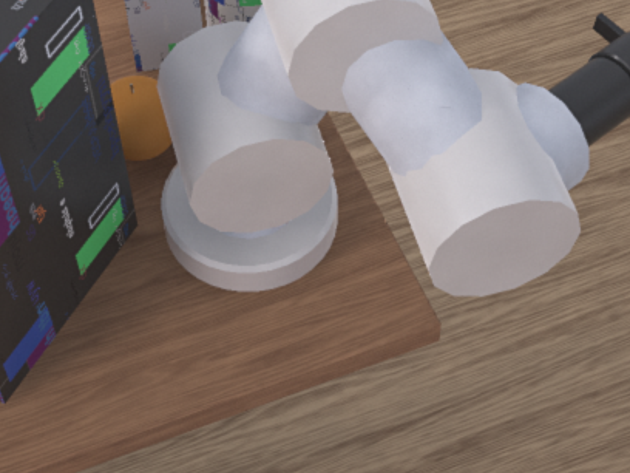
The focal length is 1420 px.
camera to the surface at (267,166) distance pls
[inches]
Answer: about 40.1 in
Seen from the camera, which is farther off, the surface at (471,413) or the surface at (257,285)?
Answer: the surface at (471,413)
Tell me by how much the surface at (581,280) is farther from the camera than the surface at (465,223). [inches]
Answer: about 48.0 in
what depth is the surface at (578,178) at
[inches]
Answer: about 39.5 in
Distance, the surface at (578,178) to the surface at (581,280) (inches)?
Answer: about 45.7 in
